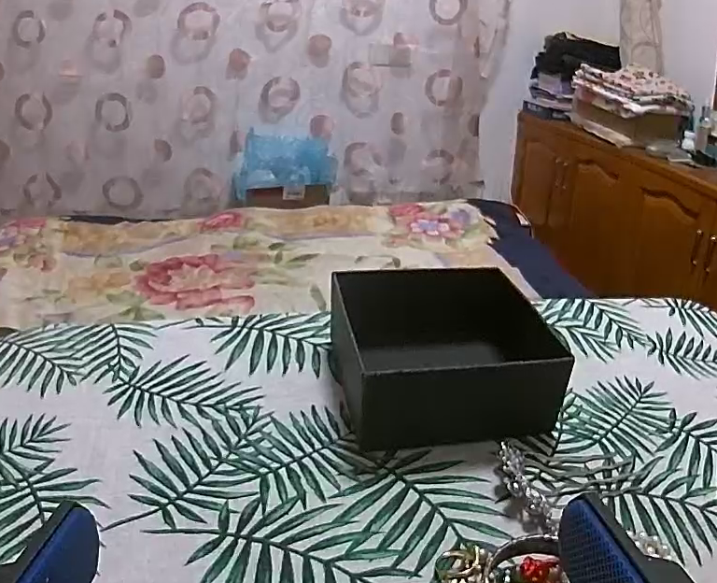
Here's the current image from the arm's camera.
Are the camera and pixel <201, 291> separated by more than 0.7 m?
yes
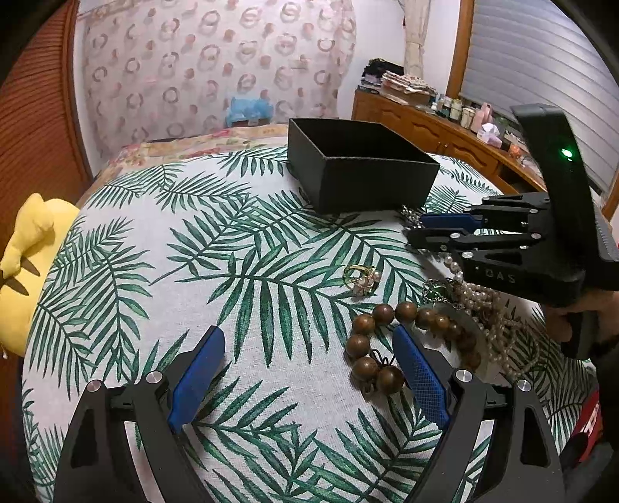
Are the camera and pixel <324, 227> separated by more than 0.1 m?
yes
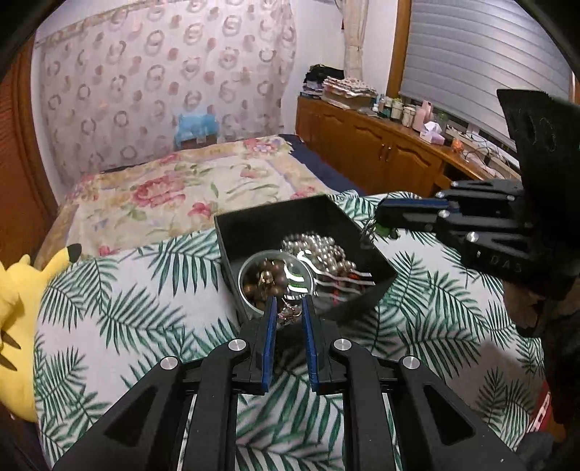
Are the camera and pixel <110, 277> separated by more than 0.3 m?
no
